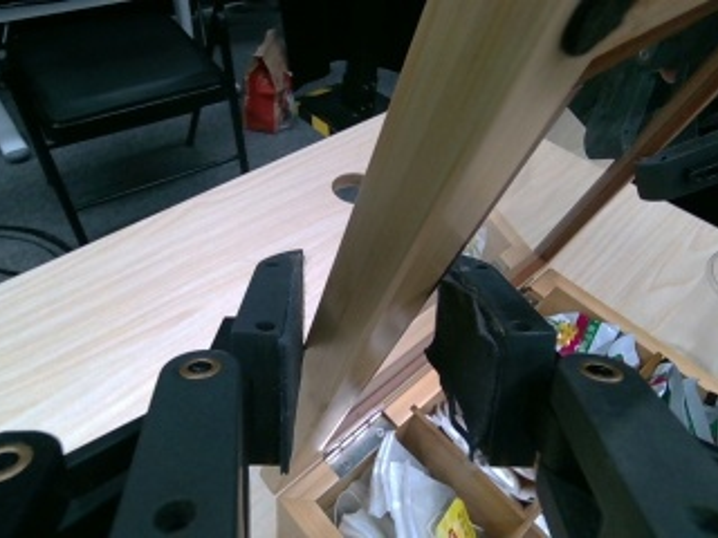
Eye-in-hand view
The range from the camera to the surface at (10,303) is 0.348 meters.
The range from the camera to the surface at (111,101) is 0.933 meters.
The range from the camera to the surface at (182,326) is 0.354 meters.
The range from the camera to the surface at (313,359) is 0.115 meters.
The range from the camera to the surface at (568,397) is 0.068 meters.
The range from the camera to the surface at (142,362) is 0.330 meters.
